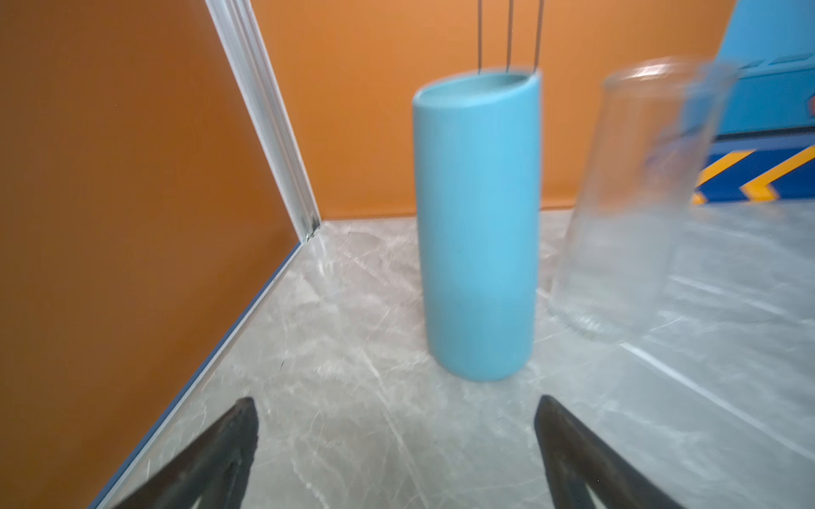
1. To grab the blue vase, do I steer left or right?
right
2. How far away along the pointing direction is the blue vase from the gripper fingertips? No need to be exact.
10 centimetres
